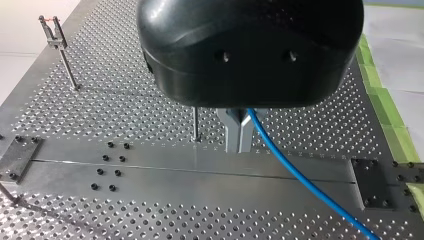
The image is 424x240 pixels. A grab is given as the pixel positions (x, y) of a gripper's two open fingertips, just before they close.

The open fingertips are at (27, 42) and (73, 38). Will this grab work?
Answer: No

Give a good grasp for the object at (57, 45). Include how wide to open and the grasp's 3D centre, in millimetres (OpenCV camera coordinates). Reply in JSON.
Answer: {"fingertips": [[30, 32], [74, 28]], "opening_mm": 79, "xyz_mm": [-305, -186, 572]}

